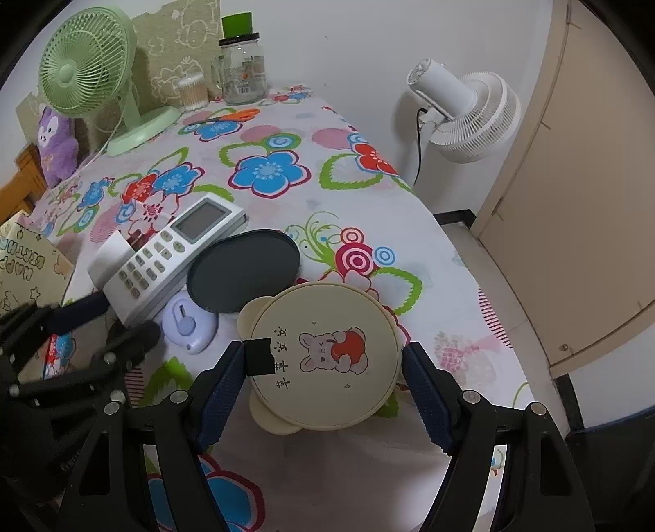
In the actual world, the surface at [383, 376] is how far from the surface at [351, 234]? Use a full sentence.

The distance separating the surface at [383, 376] and the surface at [351, 234] is roughly 4.4 in.

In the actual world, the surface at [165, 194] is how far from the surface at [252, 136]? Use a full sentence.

The distance separating the surface at [165, 194] and the surface at [252, 136] is roughly 5.3 in.

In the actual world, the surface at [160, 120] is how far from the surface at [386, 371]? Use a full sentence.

The distance separating the surface at [160, 120] and the surface at [386, 371] is roughly 20.4 in.

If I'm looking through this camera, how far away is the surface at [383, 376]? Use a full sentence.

The camera depth at the surface at [383, 376] is 4.2 in.

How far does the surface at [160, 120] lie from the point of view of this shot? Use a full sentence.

From where the picture was taken, the surface at [160, 120] is about 12.6 in away.

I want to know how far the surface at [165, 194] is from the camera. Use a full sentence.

The photo places the surface at [165, 194] at a depth of 8.4 in.

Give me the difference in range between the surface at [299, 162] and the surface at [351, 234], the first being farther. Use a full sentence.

The depth of the surface at [299, 162] minus the depth of the surface at [351, 234] comes out to 2.1 in.

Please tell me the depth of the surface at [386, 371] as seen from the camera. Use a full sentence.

Judging by eye, the surface at [386, 371] is 4.2 in from the camera.

